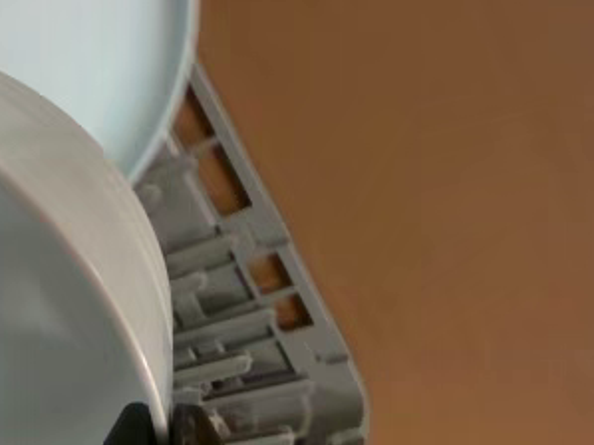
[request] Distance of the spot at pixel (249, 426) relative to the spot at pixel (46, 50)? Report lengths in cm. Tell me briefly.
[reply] From the spot at pixel (46, 50) to the spot at pixel (249, 426) it is 32.9 centimetres.
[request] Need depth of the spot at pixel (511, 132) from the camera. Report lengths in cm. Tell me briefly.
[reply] The estimated depth of the spot at pixel (511, 132) from the camera is 39.7 centimetres.
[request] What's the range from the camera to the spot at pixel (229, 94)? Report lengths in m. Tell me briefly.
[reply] The distance between the lens and the spot at pixel (229, 94) is 0.419 metres.
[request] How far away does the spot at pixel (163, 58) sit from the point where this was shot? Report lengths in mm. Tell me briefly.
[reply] The depth of the spot at pixel (163, 58) is 202 millimetres.
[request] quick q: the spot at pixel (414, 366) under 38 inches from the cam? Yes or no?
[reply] yes
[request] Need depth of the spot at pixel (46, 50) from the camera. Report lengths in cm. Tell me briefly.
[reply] The distance between the lens and the spot at pixel (46, 50) is 20.8 centimetres.
